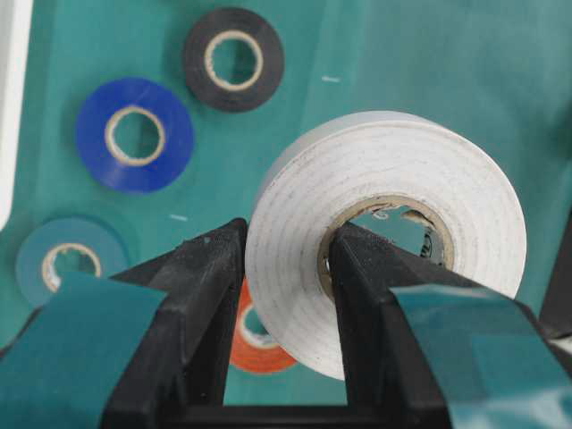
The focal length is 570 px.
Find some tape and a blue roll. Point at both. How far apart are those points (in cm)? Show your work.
Tape: at (121, 97), depth ≈ 37.5 cm
Blue roll: at (84, 236), depth ≈ 38.8 cm
Gap in the image plane ≈ 9.6 cm
Depth gap = 38.8 - 37.5 = 1.3 cm
Total distance = √(gap in the image plane² + depth gap²) = √(9.6² + 1.3²) = 9.7 cm
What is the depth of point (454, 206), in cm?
14.6
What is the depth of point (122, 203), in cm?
40.5
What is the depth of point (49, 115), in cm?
38.7
